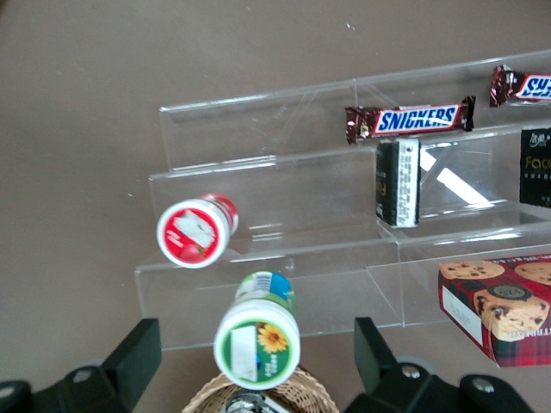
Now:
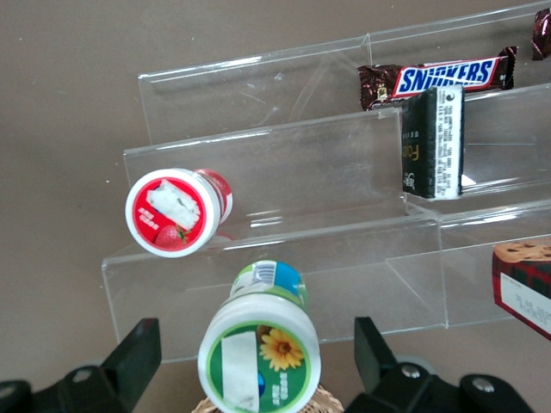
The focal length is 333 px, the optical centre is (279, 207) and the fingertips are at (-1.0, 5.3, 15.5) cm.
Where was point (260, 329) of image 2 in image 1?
[258, 324]
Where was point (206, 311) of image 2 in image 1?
[217, 309]
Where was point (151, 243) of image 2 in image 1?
[176, 257]
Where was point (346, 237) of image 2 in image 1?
[326, 254]
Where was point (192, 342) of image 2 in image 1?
[206, 332]
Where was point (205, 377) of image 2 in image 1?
[219, 357]
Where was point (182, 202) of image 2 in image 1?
[201, 227]
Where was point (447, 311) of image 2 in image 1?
[404, 314]
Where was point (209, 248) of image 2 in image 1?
[221, 260]
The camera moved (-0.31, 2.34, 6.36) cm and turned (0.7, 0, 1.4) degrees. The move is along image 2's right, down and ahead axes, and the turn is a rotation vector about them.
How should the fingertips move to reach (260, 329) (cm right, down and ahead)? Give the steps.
Match in image 1: (258, 324)
Lens distortion: small
With the camera's turn undone = (258, 324) rotated by (-0.7, 0, -1.4) degrees = (261, 329)
Disparity in x = 261 - 260 = 1 px, too small to triangulate
Depth ~ 14.1 cm
Right of the camera = (x - centre x) * depth / focal length = (260 - 279) * 14.1 / 333 = -0.8 cm
Down from the camera = (y - centre y) * depth / focal length = (329 - 207) * 14.1 / 333 = 5.2 cm
Offset = (right, down, depth) - fingertips = (-0.8, 5.2, 14.1) - (-1.0, 5.3, 15.5) = (0.2, -0.1, -1.4) cm
Would closing now pinch that exact spot? yes
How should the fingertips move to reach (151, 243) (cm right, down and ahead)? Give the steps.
Match in image 1: (176, 257)
Lens distortion: small
With the camera's turn undone = (176, 257) rotated by (-0.7, 0, -1.4) degrees = (177, 264)
Disparity in x = 177 - 151 = 26 px
Pixels from centre = 177 - 279 = -102 px
Depth = (focal length * move right - pixels from centre * move ahead) / disparity = (333 * (-0.31) - (-102) * 6.36) / 26 = (-103.23 - (-648.72)) / 26 = 545.49 / 26 = 21.0 cm
Right of the camera = (x - centre x) * depth / focal length = (151 - 279) * 21.0 / 333 = -8.1 cm
Down from the camera = (y - centre y) * depth / focal length = (243 - 207) * 21.0 / 333 = 2.3 cm
Offset = (right, down, depth) - fingertips = (-8.1, 2.3, 21.0) - (-1.0, 5.3, 15.5) = (-7.1, -3.0, 5.5) cm
Would closing now pinch that exact spot? no
